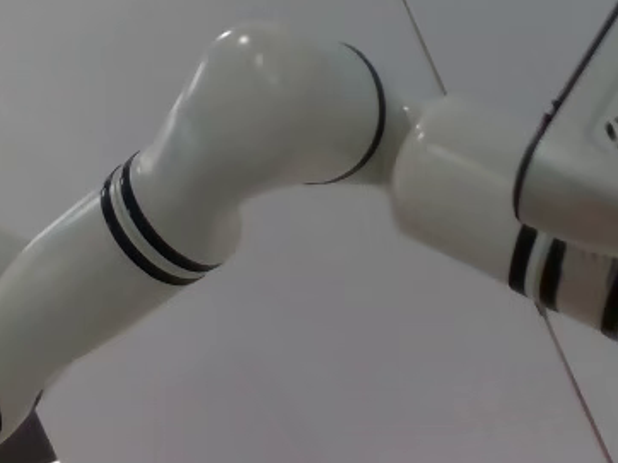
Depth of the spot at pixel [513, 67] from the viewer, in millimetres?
Roughly 806 mm from the viewpoint.
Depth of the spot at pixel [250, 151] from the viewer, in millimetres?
Roughly 395 mm from the viewpoint.
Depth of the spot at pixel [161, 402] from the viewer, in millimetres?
Roughly 861 mm from the viewpoint.
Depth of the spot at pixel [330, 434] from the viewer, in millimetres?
Roughly 843 mm from the viewpoint.
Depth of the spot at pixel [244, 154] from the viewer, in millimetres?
Roughly 396 mm from the viewpoint.
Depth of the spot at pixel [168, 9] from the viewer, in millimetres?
Roughly 831 mm from the viewpoint.
